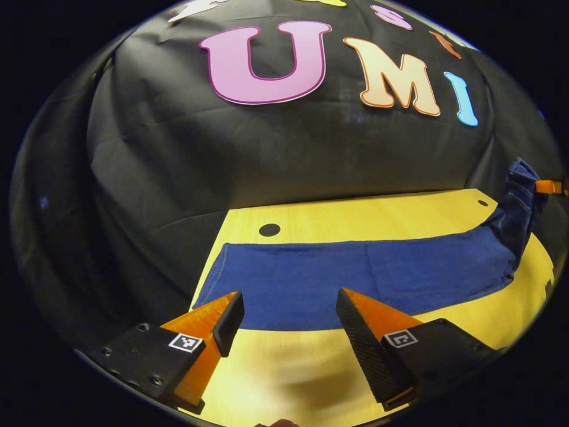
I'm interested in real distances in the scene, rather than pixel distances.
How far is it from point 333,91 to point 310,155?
0.199 meters

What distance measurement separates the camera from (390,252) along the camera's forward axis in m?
0.338

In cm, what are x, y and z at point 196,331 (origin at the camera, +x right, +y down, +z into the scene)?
(-4.7, 7.1, 7.5)

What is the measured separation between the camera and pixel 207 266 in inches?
15.05

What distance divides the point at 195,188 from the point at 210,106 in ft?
0.868

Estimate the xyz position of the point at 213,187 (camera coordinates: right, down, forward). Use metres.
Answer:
(-0.203, -0.086, 0.511)

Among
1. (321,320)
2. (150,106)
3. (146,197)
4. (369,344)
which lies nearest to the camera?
(369,344)

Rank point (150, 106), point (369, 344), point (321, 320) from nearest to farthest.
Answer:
point (369, 344) < point (321, 320) < point (150, 106)

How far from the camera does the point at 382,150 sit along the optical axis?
444mm

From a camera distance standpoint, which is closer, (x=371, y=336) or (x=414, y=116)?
(x=371, y=336)

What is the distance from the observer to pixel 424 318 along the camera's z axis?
18.2 centimetres

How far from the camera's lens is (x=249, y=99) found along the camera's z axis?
1.188 feet

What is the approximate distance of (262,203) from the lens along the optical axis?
56.1cm

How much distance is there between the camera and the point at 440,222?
383 millimetres

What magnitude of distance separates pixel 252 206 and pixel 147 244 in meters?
0.401

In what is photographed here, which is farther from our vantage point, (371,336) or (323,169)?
(323,169)

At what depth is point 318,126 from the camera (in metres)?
0.411

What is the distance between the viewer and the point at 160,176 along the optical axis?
1.503ft

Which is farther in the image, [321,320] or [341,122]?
[341,122]

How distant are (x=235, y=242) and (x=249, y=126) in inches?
12.76

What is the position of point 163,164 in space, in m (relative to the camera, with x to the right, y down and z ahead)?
(-0.343, -0.159, 0.442)

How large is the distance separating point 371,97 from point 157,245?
0.810 meters

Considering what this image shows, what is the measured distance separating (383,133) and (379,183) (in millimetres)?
174
